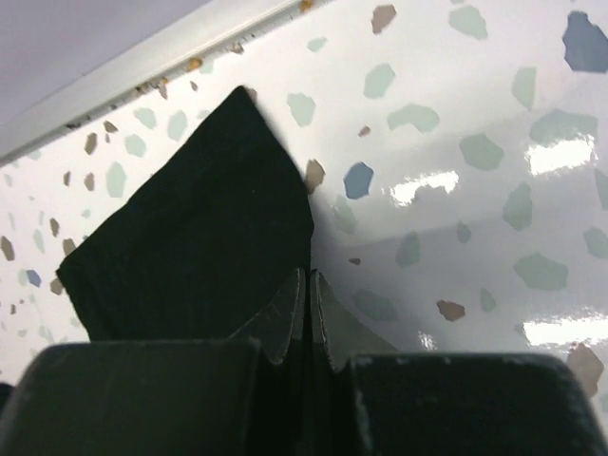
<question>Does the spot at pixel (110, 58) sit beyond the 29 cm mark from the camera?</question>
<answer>No.</answer>
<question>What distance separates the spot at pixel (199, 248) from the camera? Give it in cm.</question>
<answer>Approximately 19.5 cm.</answer>
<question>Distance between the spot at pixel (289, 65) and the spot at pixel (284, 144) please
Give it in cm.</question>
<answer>approx 3.4 cm</answer>
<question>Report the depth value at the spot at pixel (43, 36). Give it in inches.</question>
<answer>7.2 in from the camera.</answer>
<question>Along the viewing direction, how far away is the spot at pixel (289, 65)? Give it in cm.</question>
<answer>I'd estimate 16.2 cm.</answer>
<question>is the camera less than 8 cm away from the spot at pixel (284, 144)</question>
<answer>No.</answer>
